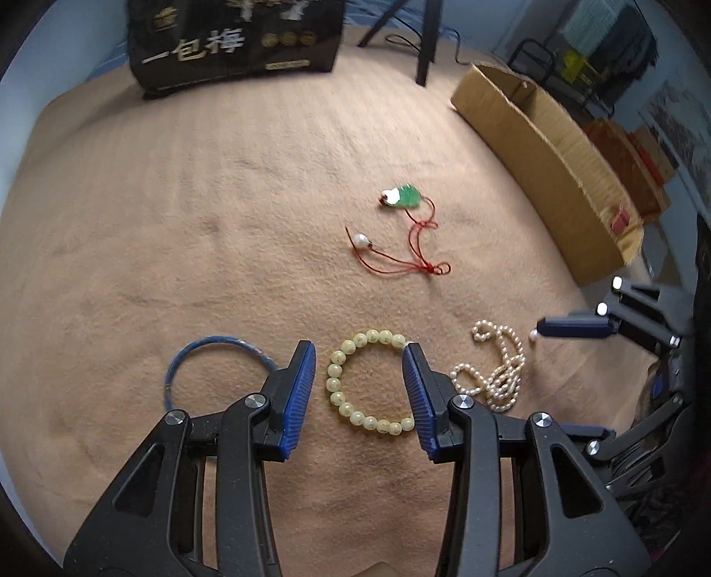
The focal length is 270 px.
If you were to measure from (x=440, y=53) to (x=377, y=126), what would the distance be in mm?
339

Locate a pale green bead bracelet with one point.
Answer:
(365, 384)

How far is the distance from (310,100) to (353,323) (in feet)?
0.690

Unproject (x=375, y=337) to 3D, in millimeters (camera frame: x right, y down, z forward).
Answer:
(10, 31, 147)

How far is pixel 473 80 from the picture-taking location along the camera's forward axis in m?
0.210

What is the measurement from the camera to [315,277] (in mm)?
155

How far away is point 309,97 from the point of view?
0.715 ft

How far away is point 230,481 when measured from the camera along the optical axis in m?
0.045

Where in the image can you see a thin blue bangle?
(213, 361)

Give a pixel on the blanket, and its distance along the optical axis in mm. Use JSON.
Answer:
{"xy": [178, 199], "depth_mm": 154}

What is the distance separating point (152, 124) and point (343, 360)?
27.2 cm

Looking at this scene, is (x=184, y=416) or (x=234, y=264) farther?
(x=234, y=264)

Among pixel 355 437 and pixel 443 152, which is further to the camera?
pixel 443 152

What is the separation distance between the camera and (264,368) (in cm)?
13.2

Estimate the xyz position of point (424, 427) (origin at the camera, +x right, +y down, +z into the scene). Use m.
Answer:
(0.022, 0.047, 0.077)

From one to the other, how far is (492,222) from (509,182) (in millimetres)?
69

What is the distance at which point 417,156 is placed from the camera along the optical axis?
0.691 ft

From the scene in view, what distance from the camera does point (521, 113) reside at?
0.586 feet

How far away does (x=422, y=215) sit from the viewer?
18.7cm

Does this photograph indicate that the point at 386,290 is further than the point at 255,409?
Yes
